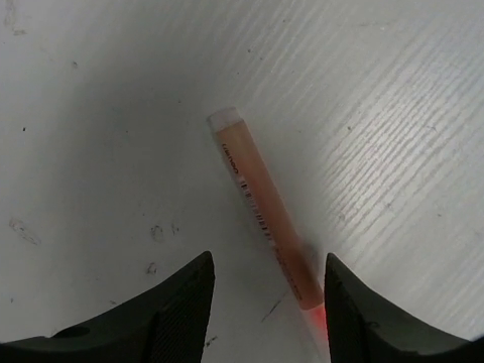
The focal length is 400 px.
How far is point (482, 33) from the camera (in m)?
0.139
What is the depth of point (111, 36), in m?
0.139
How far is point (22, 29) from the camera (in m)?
0.138
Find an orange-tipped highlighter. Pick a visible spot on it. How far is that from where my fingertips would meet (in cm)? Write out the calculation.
Where the fingertips would meet: at (266, 261), depth ~ 14.9 cm
Orange-tipped highlighter: at (239, 150), depth ~ 14.3 cm
Forward = object depth - fingertip depth = 14.3 - 14.9 = -0.6 cm
Right of the fingertips ~ -1.0 cm
Down from the fingertips ~ -4.1 cm
Total distance = sqrt(forward**2 + right**2 + down**2) = sqrt((-0.6)**2 + (-1.0)**2 + (-4.1)**2) = 4.3 cm
